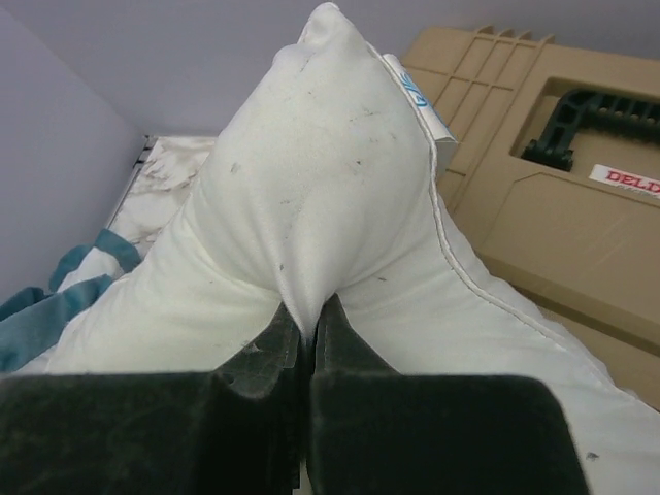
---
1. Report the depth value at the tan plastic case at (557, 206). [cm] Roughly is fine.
Roughly 26 centimeters.
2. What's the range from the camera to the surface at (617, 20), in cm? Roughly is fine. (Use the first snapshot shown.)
Roughly 33 centimeters.
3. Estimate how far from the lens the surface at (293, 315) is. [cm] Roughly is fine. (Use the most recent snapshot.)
Roughly 11 centimeters.
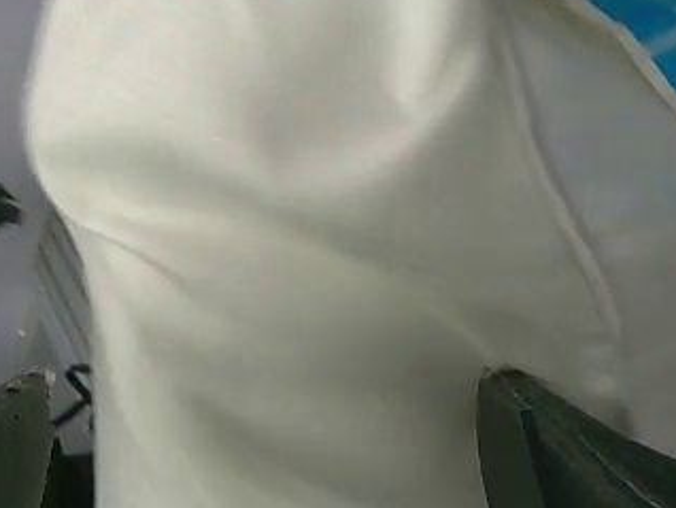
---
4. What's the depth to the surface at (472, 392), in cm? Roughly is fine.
Roughly 14 centimeters.
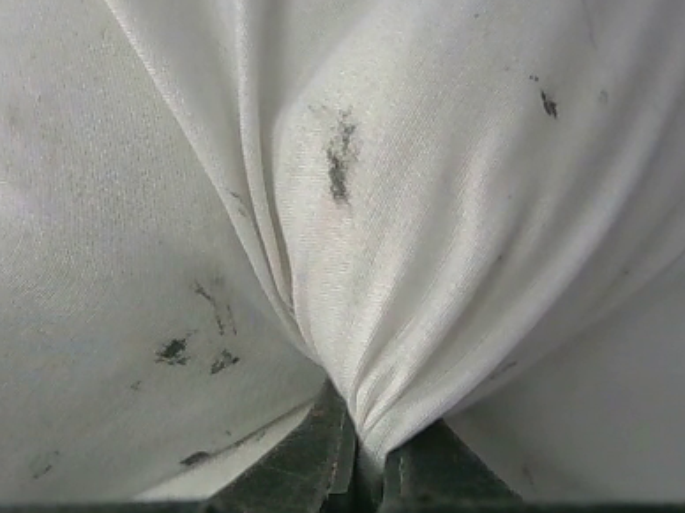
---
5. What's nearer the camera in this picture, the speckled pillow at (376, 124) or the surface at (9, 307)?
The speckled pillow at (376, 124).
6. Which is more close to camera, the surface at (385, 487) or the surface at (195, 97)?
The surface at (385, 487).
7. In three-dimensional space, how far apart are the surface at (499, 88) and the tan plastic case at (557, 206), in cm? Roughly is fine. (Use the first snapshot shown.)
Roughly 11 centimeters.
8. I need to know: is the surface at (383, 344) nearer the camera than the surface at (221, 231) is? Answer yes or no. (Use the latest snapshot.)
Yes.
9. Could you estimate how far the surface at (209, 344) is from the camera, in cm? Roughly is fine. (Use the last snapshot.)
Roughly 13 centimeters.
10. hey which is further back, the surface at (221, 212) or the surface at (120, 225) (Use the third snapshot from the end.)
The surface at (120, 225).
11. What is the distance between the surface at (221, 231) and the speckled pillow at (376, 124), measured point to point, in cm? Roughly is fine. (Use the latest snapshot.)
Roughly 4 centimeters.
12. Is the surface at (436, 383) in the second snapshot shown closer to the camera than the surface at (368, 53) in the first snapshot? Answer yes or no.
Yes.
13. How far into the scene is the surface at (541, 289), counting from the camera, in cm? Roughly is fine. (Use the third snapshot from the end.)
Roughly 26 centimeters.
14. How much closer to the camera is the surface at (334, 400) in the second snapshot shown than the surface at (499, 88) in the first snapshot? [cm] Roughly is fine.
17 centimeters.
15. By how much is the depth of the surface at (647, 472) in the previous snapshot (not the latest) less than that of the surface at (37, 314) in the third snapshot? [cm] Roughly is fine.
3 centimeters.
